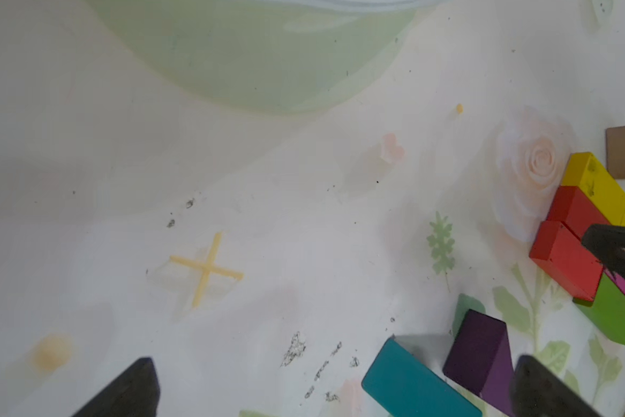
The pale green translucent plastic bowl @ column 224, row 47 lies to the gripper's left.
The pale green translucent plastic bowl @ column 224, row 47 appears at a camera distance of 18 centimeters.
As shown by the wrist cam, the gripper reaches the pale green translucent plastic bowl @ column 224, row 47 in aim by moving up.
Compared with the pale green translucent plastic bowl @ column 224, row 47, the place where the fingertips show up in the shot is lower.
